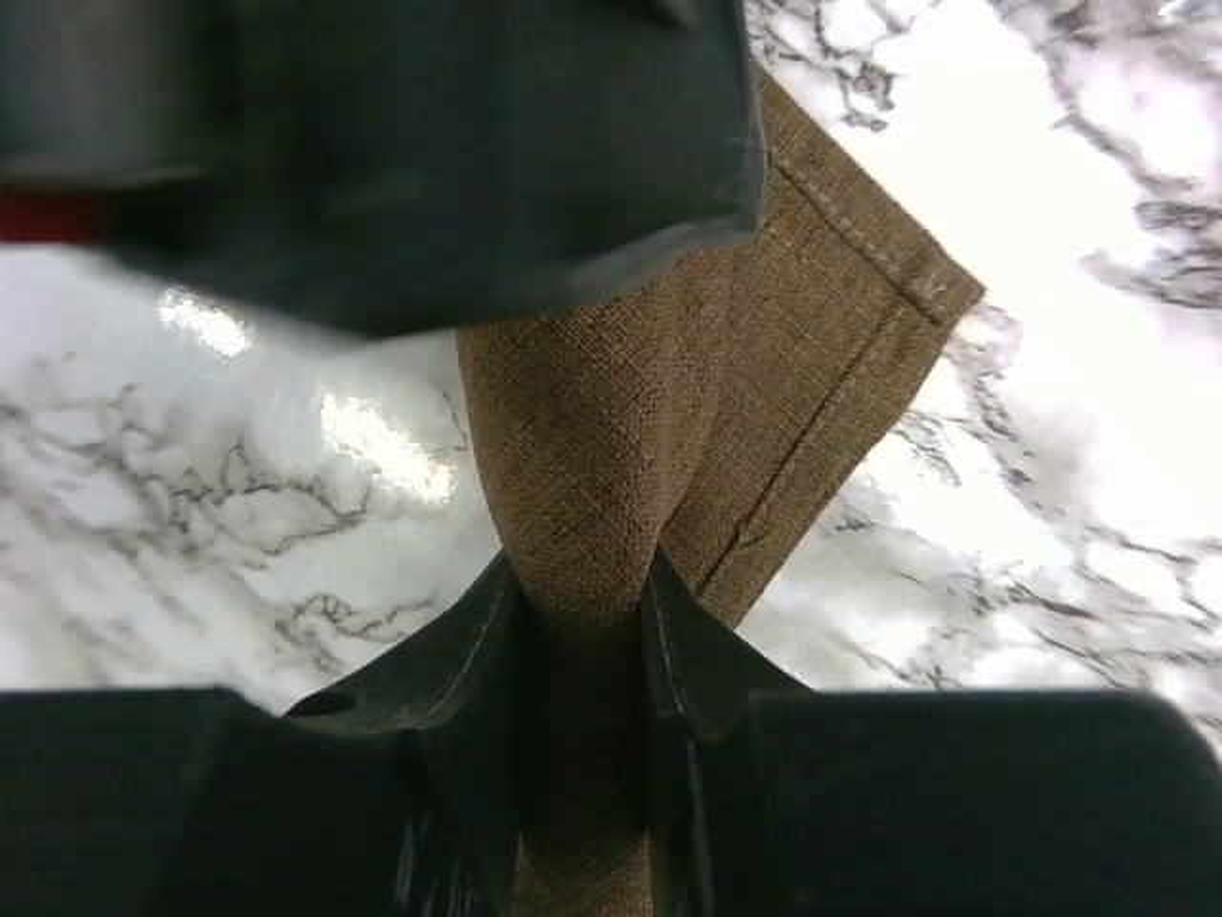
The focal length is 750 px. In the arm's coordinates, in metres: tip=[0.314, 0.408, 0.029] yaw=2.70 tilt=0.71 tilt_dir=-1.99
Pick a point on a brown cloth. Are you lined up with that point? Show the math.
Brown cloth: pixel (690, 415)
Spot straight below the gripper: (585, 561)
Gap right in the picture ≈ 0.021 m
Gap up in the picture ≈ 0.028 m
Picture right, in the arm's axes = (cos(yaw), sin(yaw)) = (cos(2.70), sin(2.70)) = (-0.904, 0.427)
Picture up, in the arm's axes = (-sin(yaw), cos(yaw)) = (-0.427, -0.904)
Move = gap right × picture right + gap up × picture up = 0.021 × (-0.904, 0.427) + 0.028 × (-0.427, -0.904) = (-0.031, -0.016) m
Goal = tip + move = (0.314, 0.408) + (-0.031, -0.016) = (0.283, 0.392) m
Distance to move = √((-0.031)² + (-0.016)²) = 0.035 m
Lined up (within 0.02 m)? 0.035 ≥ 0.02, so no
